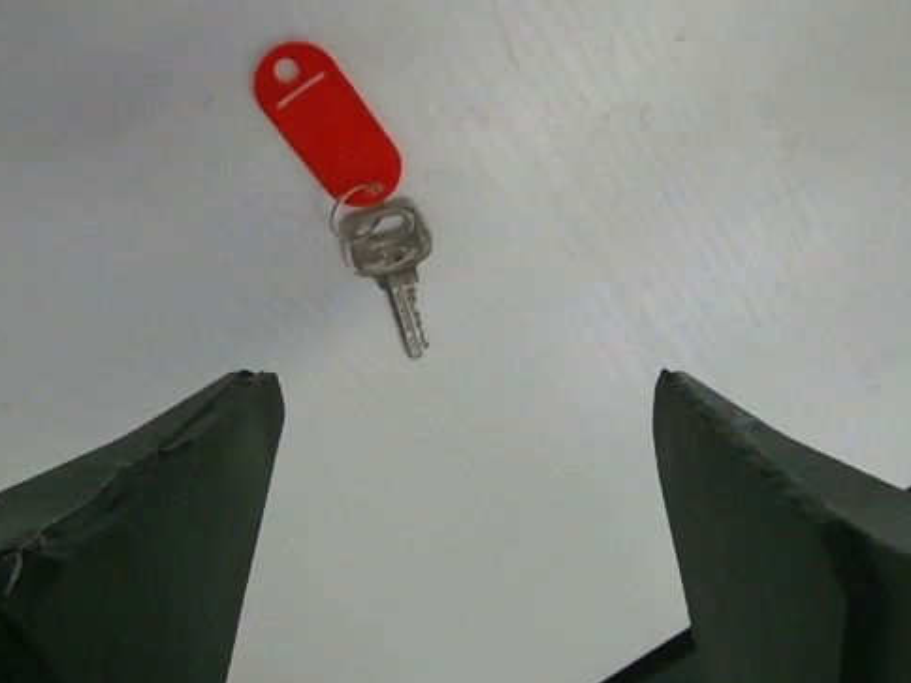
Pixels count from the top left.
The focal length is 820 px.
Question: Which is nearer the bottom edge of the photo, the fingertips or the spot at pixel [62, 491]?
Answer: The spot at pixel [62, 491].

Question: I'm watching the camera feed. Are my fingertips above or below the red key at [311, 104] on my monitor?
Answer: Below.

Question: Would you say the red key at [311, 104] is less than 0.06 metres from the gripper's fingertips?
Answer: No.

